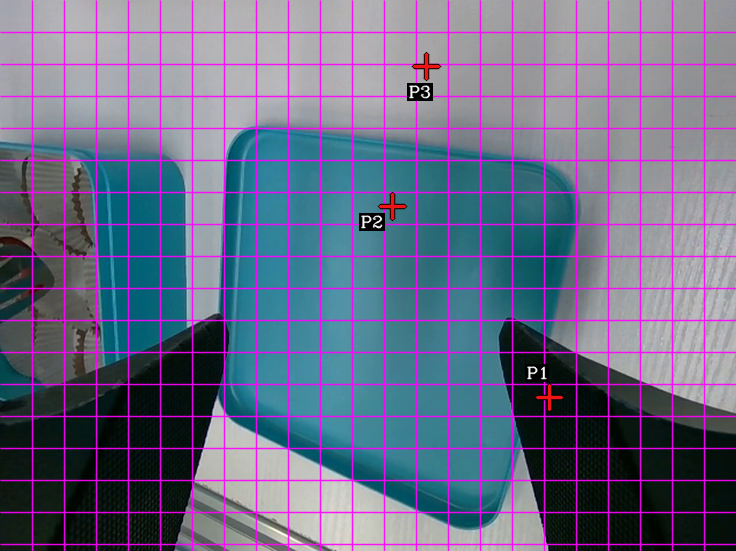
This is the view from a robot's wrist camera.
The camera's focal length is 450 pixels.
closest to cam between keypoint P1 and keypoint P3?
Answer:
Keypoint P1 is closer to the camera.
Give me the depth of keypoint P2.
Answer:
225mm from the camera.
